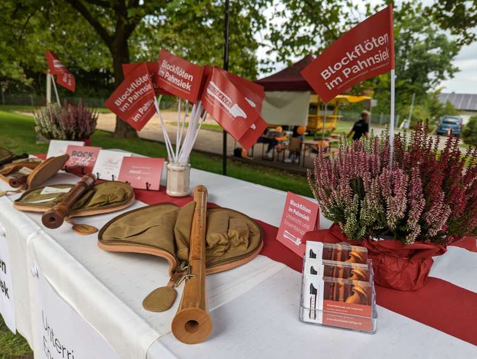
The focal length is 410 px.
the pink card with text near (297, 222)_width - 7.2 cm
the pink card with text near (297, 222) real-world length - 10.2 cm
camera-to-pink card with text near (297, 222) distance - 77.5 cm
more distant: the red foil pot wrap near (390, 258) or the olive green fabric case near (175, 236) - the olive green fabric case
length (the olive green fabric case near (175, 236)) - 29.3 cm
